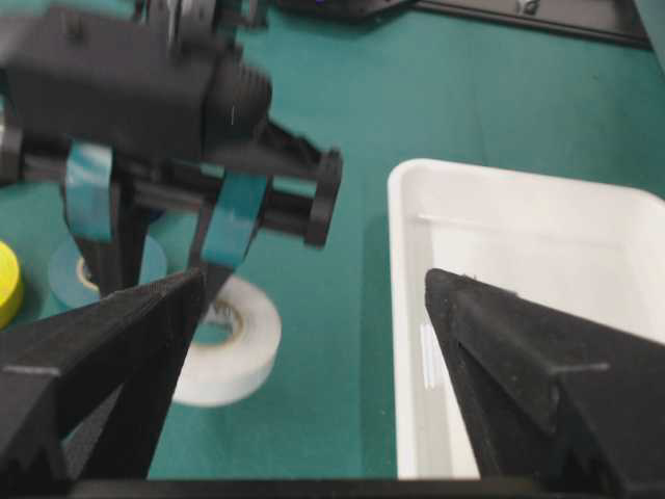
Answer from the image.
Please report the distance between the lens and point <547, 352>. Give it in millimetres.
95 mm or so.

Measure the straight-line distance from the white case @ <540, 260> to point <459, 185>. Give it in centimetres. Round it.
It comes to 8 cm.

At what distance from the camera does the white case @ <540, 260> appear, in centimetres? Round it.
Roughly 50 cm from the viewpoint.

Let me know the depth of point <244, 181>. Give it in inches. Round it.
10 in or so.

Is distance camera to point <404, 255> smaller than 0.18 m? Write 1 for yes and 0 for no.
0

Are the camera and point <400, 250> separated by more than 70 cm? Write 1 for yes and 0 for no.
0

